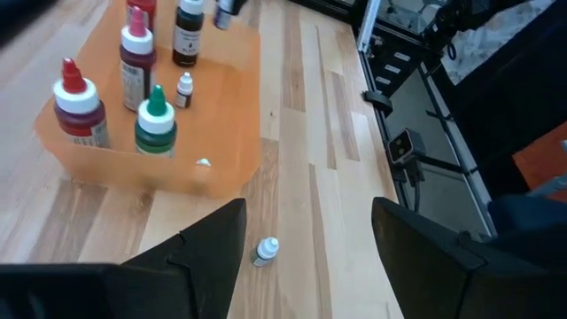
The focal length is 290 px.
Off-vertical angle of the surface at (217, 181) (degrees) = 5
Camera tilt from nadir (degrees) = 42
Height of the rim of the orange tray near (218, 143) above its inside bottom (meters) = 0.064
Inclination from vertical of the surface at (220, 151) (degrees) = 89
